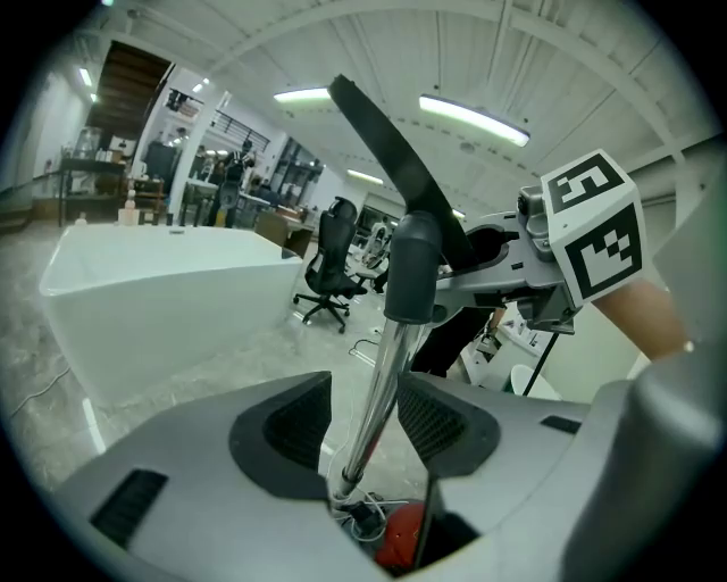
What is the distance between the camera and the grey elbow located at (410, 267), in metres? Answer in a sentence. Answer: Along the camera's viewing axis, the grey elbow located at (410, 267) is 0.111 metres out.
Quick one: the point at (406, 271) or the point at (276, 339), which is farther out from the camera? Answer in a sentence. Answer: Of the point at (276, 339) and the point at (406, 271), the camera is farther from the point at (276, 339).
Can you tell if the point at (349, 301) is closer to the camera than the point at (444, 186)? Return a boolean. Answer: true
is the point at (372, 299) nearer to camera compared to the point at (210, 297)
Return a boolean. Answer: false
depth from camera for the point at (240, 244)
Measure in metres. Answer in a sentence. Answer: The camera is separated from the point at (240, 244) by 1.030 metres.
